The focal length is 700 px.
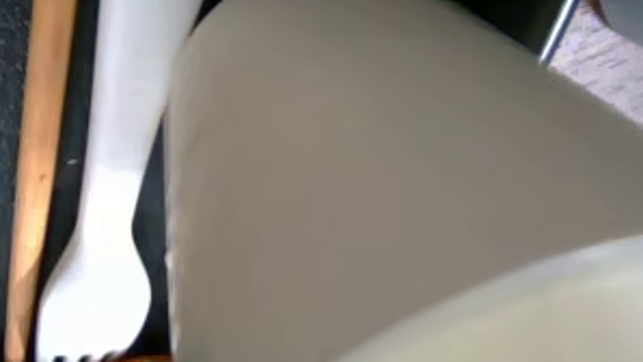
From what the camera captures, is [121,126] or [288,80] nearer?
[288,80]

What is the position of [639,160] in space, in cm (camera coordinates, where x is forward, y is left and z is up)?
(7.3, -3.0, 0.2)

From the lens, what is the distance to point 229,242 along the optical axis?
80mm

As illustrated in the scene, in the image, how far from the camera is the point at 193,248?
0.085 m

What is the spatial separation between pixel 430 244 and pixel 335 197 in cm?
1.3

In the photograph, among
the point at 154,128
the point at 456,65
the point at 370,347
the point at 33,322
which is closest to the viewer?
the point at 370,347

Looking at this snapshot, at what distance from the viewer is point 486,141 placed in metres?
0.075

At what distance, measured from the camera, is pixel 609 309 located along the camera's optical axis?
0.361 feet

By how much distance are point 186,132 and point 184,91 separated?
0.014m

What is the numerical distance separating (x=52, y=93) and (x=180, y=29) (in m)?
0.028

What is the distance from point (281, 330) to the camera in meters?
0.067

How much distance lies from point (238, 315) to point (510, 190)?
0.029 m

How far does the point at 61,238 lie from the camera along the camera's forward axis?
0.151 m

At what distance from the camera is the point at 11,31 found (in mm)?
121

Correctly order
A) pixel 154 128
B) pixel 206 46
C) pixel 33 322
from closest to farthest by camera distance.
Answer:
1. pixel 206 46
2. pixel 154 128
3. pixel 33 322

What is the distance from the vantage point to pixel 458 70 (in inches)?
3.47

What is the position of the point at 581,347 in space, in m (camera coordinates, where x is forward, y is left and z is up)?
(0.113, -0.038, -0.025)

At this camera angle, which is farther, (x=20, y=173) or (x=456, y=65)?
(x=20, y=173)

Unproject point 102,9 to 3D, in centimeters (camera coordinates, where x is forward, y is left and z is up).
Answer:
(11.9, 3.9, 3.0)

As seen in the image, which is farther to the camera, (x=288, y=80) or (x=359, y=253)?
(x=288, y=80)

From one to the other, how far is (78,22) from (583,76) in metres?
0.120

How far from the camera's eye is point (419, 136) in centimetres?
7.7

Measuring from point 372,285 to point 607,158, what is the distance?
0.027 metres
